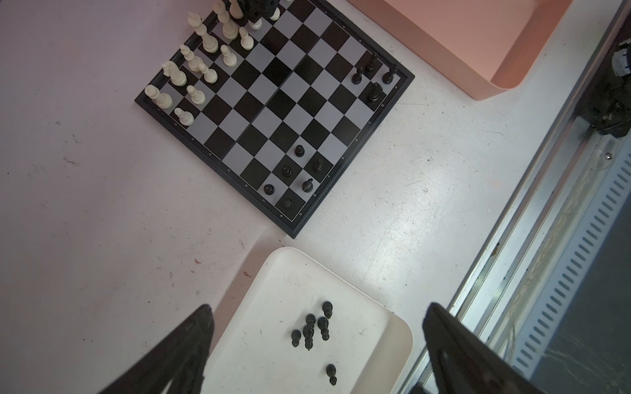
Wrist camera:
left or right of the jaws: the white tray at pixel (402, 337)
right
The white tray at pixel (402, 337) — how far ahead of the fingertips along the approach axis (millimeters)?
97 millimeters
